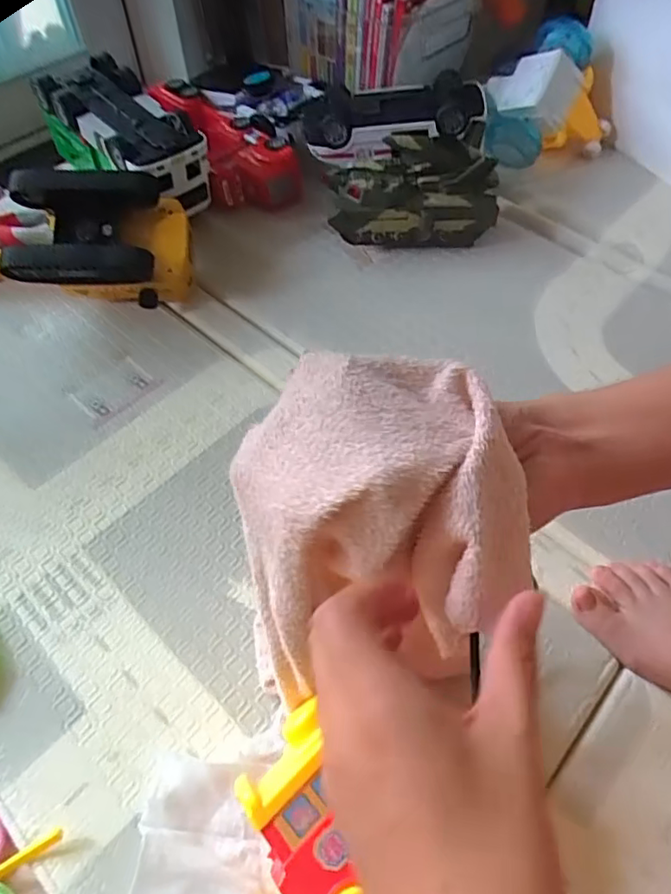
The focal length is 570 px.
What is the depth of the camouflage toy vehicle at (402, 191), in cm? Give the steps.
Edges: (327, 184), (497, 184)
True span ≈ 20.2 cm
Span in the image = 497 - 327 = 170 px
Depth = focal length * true span / span in the image = 570 * 20.2 / 170 = 67.7 cm
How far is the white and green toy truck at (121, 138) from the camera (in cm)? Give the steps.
Edges: (42, 74), (206, 209)
True span ≈ 24.7 cm
Span in the image = sqrt((206 - 42)^2 + (209 - 74)^2) = 212 px
Depth = focal length * true span / span in the image = 570 * 24.7 / 212 = 66.4 cm
